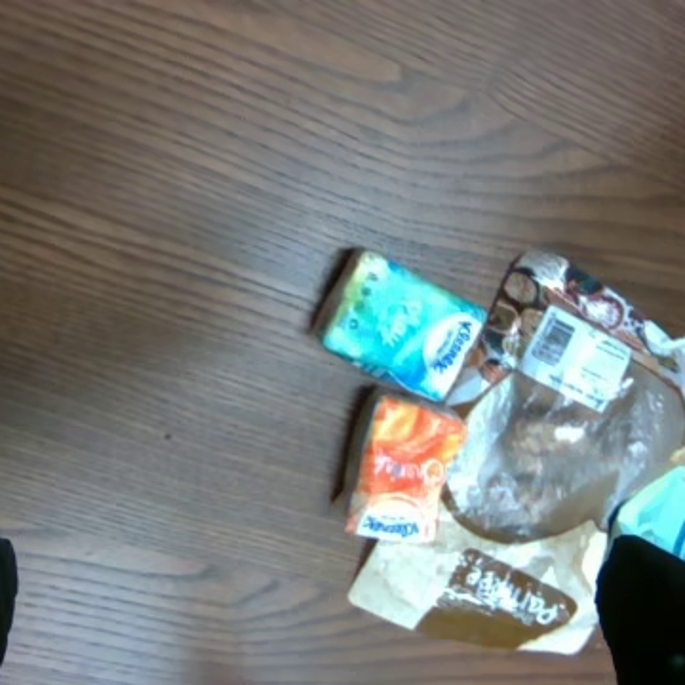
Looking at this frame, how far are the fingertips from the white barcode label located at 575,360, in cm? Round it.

27

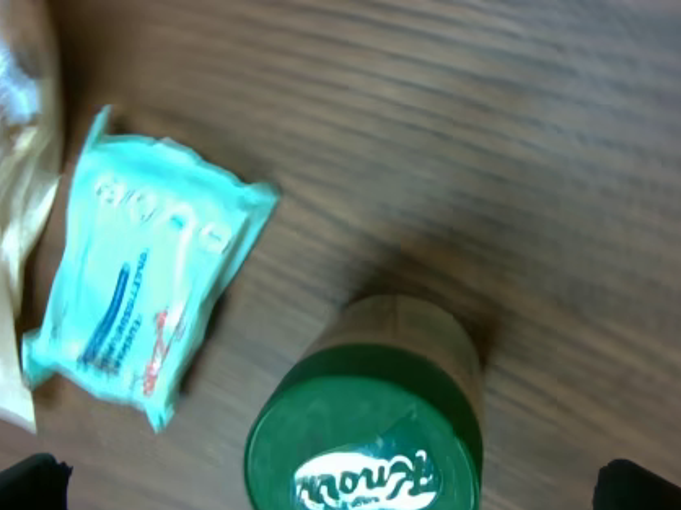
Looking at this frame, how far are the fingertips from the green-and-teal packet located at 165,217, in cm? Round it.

14

